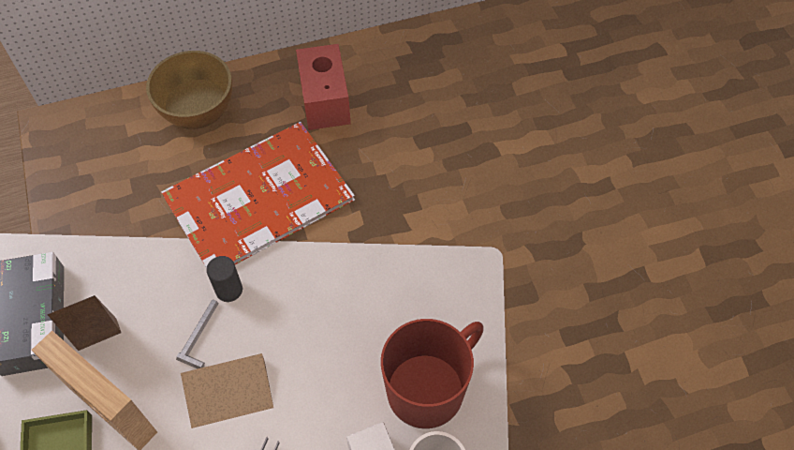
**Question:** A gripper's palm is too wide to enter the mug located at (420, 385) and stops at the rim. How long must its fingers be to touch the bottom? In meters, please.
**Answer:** 0.08

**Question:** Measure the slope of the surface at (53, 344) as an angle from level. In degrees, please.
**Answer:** 0

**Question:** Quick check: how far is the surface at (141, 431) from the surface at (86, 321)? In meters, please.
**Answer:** 0.13

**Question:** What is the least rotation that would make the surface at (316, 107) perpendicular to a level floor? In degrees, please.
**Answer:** 0

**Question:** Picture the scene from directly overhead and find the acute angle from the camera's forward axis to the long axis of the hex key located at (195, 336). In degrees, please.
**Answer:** 24

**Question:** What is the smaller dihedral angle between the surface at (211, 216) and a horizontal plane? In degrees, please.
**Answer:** 0

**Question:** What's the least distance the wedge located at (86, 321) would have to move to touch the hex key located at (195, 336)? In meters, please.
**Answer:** 0.07

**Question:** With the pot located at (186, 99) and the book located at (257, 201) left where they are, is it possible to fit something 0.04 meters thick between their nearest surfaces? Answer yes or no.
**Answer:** yes

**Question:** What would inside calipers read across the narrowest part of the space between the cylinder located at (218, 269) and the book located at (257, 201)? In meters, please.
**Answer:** 0.01

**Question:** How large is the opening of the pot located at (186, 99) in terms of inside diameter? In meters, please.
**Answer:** 0.10

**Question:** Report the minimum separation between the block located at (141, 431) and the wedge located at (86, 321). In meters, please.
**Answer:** 0.02

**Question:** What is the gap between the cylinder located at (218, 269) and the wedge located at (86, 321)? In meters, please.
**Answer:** 0.11

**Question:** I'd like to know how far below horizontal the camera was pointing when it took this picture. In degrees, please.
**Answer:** 60

